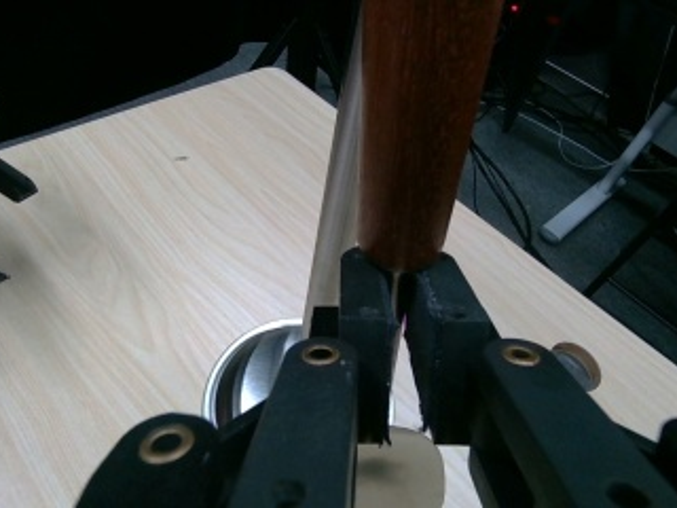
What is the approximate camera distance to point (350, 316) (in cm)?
7.7

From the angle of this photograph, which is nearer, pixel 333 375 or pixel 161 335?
pixel 333 375

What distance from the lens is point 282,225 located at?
0.480 metres

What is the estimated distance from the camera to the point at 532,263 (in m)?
0.492

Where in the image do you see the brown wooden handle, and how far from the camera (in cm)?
[413, 117], 7.1 cm

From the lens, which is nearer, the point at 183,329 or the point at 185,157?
the point at 183,329

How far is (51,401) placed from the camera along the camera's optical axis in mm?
340

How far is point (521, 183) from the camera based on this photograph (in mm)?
1608

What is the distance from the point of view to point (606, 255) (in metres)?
1.433

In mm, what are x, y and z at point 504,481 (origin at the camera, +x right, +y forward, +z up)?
(25, 67, -34)

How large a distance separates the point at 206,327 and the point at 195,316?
0.014 meters

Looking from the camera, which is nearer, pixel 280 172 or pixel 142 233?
pixel 142 233

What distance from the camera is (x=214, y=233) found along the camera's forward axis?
0.460 metres

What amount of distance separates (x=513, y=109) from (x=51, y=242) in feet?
5.138

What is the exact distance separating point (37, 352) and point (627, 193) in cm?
184.4

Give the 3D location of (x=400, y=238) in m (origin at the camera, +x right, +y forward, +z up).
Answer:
(0.012, 0.088, 0.003)

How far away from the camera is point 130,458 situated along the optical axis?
0.182 ft
